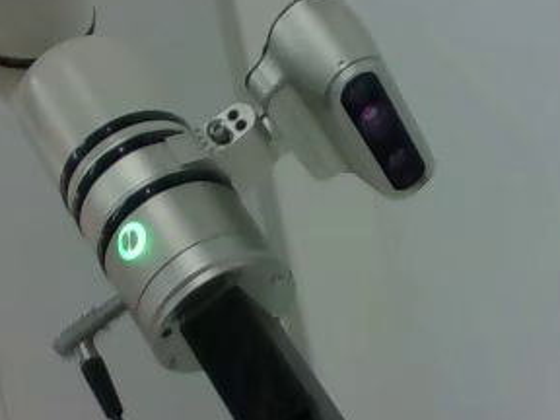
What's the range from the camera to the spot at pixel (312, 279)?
1.343 m
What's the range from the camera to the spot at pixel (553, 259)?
0.805 m
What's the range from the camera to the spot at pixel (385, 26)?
1.001 m
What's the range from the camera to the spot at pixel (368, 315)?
1.185 m
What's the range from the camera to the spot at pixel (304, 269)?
1.370 m
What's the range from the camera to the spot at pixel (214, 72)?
1.571 m
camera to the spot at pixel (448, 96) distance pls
0.911 m
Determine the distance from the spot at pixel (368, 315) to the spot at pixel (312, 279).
0.169 m
